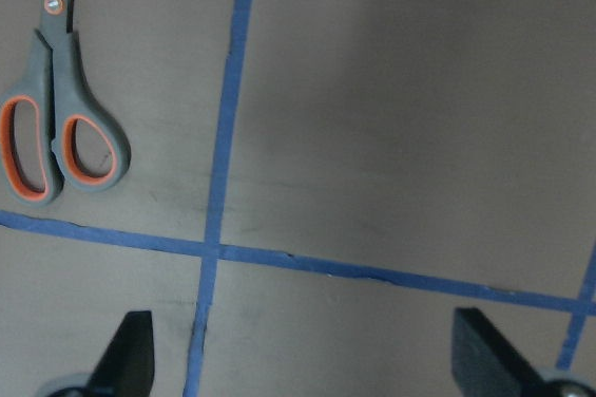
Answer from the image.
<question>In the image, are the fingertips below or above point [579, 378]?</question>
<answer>above</answer>
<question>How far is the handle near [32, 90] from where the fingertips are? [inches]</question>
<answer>8.5</answer>
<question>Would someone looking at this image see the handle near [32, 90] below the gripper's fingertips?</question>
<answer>no</answer>
